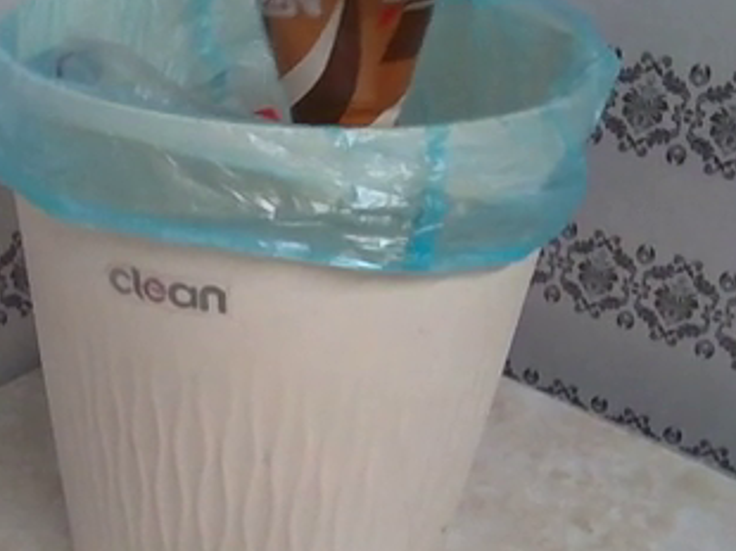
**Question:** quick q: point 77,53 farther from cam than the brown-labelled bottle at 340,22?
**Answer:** Yes

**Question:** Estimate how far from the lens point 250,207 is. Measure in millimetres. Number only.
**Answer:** 312

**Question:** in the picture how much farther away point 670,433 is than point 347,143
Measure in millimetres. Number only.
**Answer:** 455

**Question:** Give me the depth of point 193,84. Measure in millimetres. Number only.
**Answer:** 536

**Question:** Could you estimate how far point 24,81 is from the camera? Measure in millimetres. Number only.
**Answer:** 332

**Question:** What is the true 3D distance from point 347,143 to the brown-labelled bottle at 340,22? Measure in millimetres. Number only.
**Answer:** 38

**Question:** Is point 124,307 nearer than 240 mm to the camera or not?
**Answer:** No

